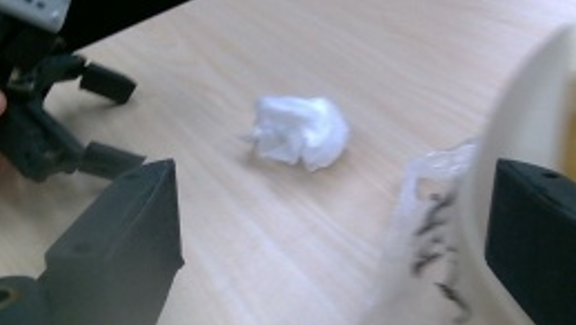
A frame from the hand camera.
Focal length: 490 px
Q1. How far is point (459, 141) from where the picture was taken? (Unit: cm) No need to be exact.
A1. The camera is 34 cm from point (459, 141).

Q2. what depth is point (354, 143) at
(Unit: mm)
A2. It's 349 mm away.

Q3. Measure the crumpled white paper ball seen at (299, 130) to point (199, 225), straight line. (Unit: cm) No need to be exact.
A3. It comes to 9 cm.

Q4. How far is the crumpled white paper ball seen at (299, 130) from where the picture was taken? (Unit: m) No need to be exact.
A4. The camera is 0.31 m from the crumpled white paper ball seen at (299, 130).

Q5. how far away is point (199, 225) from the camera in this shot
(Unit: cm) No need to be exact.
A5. That's 31 cm.

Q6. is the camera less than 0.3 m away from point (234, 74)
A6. nope

